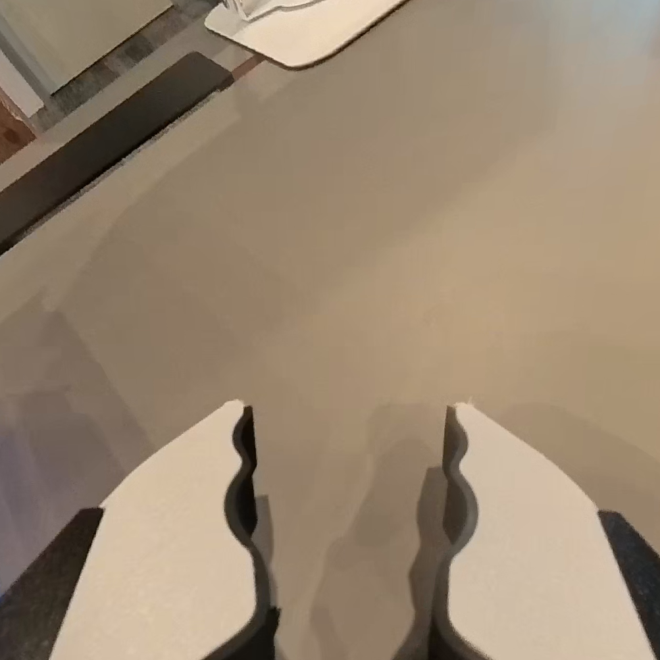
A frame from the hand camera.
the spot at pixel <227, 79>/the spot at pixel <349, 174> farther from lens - The spot at pixel <227, 79>.
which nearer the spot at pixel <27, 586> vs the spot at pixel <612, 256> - The spot at pixel <27, 586>.
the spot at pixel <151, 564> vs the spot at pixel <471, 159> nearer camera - The spot at pixel <151, 564>.
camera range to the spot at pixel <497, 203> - 238 millimetres.
